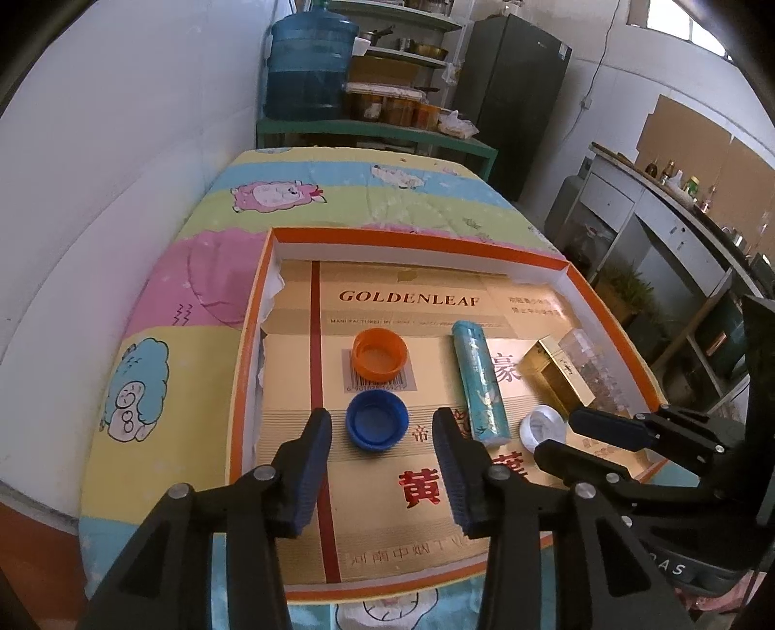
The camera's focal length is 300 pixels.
Find the true width of the blue cap seen at x=378, y=416. Around 3.1 cm, I'd say.
Find the true width of the orange cap seen at x=378, y=357. Around 3.0 cm, I'd say.
Give an estimate of the distance between the orange cap seen at x=378, y=357 and the blue cap seen at x=378, y=416. 3.7 cm
